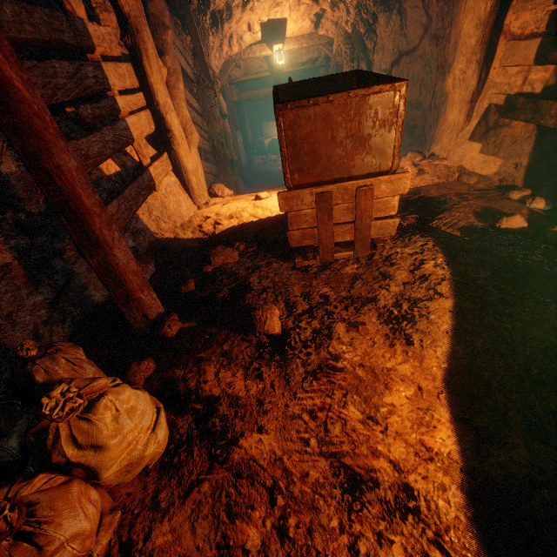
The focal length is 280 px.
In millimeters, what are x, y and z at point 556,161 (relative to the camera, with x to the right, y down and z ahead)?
(3253, -1369, 3258)

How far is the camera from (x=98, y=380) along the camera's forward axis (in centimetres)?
153

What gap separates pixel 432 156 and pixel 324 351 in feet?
14.6

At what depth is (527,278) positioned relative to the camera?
2316mm

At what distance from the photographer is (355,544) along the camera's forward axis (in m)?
1.35

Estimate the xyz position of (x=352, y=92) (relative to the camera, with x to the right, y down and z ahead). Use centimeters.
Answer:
(57, -142, 213)

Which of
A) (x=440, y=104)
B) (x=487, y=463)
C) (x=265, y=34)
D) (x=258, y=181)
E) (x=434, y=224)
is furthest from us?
(x=258, y=181)

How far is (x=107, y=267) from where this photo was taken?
2.15 meters

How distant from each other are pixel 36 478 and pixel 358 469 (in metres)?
1.58

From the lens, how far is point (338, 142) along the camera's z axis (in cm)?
236

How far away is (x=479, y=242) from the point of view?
274cm

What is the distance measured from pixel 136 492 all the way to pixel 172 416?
438mm

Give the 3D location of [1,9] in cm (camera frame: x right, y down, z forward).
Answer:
(-168, -163, 168)

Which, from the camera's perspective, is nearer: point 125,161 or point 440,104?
point 125,161

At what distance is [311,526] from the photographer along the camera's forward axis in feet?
4.61

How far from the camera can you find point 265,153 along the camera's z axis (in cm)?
1861

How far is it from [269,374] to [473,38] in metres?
4.68

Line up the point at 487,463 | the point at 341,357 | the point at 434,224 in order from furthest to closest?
the point at 434,224, the point at 341,357, the point at 487,463

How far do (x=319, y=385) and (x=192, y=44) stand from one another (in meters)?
8.00

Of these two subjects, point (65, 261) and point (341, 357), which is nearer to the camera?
point (341, 357)

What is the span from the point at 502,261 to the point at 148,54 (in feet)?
14.6

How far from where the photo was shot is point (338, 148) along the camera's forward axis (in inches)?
94.2

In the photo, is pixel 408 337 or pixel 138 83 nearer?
pixel 408 337
